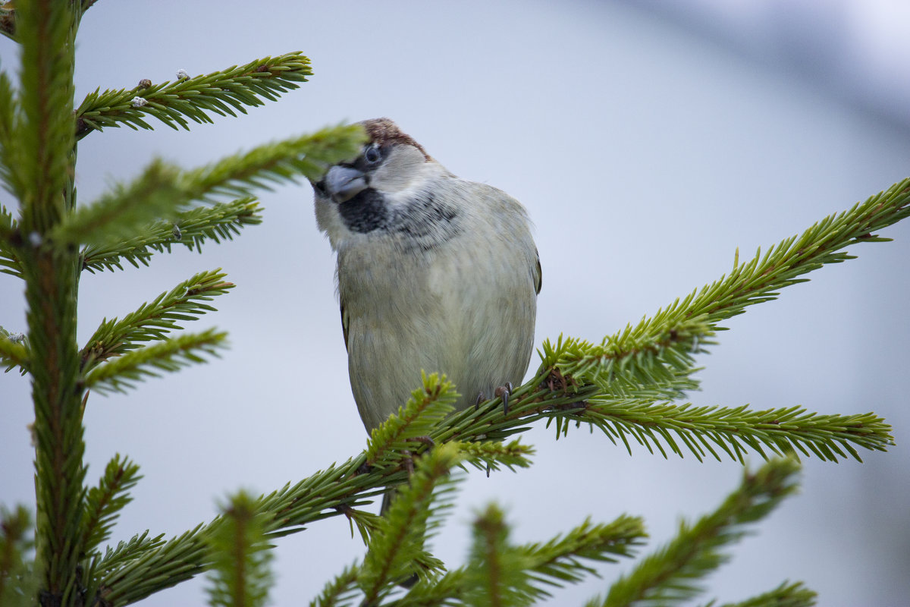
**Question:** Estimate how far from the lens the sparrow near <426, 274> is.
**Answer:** Roughly 296 millimeters from the viewpoint.

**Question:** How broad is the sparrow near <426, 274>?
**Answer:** About 66 millimeters.

